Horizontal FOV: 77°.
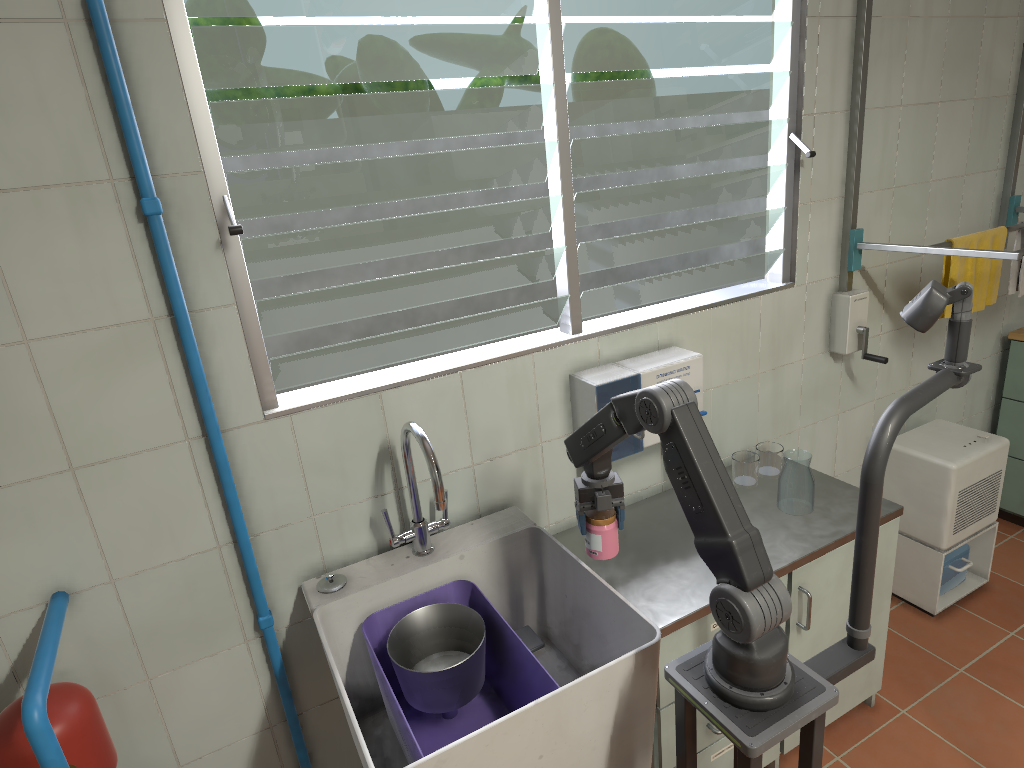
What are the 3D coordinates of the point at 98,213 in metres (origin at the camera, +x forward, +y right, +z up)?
(1.132, -0.727, 0.300)

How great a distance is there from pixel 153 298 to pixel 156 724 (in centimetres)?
93.1

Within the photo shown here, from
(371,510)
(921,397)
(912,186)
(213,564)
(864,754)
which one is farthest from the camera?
(912,186)

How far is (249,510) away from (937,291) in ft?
4.505

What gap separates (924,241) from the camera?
2.272 meters

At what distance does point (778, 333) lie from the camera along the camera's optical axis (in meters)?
2.033

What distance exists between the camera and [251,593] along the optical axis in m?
1.434

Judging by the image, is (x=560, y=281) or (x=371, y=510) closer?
(x=371, y=510)

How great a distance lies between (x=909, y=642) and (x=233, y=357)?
2357 mm

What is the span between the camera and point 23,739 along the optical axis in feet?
3.617

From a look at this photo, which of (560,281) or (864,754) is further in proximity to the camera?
(864,754)

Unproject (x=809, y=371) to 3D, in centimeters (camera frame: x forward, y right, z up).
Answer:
(215.1, 99.3, 4.2)

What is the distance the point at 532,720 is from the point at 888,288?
194.4 cm

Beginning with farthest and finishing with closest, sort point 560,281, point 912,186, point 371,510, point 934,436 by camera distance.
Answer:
point 934,436 > point 912,186 > point 560,281 > point 371,510

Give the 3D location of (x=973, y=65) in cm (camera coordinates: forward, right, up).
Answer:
(215.9, 154.7, 106.7)

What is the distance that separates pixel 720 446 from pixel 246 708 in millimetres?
1493

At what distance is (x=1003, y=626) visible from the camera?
2.262m

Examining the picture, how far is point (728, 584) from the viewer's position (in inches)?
37.43

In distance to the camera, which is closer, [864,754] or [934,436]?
[864,754]

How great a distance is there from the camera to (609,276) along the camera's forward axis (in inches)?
166.78

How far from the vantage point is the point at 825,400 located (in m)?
2.229

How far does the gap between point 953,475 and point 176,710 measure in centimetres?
235.8

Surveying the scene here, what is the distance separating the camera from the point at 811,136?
1891 mm
